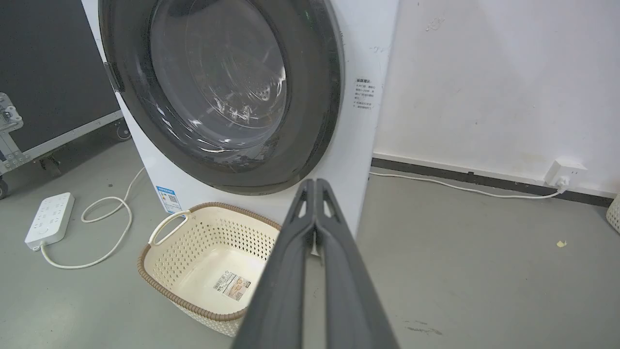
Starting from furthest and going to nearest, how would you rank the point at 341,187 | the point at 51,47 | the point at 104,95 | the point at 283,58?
the point at 104,95, the point at 51,47, the point at 341,187, the point at 283,58

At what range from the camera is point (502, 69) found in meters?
0.724

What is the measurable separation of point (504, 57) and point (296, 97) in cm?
74.6

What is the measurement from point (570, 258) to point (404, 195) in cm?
51.2

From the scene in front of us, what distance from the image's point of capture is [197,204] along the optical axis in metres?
0.690

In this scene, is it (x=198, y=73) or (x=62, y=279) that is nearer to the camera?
(x=198, y=73)

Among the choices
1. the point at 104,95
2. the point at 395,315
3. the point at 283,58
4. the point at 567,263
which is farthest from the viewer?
the point at 104,95

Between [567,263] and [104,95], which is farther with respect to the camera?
[104,95]

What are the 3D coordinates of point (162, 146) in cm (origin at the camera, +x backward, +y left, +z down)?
(-54.7, 33.8, -6.2)

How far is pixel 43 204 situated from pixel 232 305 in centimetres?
84.6

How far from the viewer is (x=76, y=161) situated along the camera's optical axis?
1.101 metres

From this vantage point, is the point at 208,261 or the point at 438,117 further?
the point at 438,117

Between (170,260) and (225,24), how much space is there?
54.1 cm

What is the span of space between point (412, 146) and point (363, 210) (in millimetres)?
344

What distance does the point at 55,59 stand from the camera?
2.833 feet

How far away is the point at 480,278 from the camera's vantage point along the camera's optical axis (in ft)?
2.048

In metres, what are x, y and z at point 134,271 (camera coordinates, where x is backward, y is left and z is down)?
(-0.632, 0.475, 0.269)

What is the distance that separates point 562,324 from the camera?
51.5 centimetres

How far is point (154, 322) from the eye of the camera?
1.738 feet

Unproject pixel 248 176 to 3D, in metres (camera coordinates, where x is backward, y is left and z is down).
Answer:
(-0.497, 0.126, 0.007)

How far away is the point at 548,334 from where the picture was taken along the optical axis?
1.641 feet

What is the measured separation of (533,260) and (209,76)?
3.258 feet

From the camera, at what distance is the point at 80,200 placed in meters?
0.869
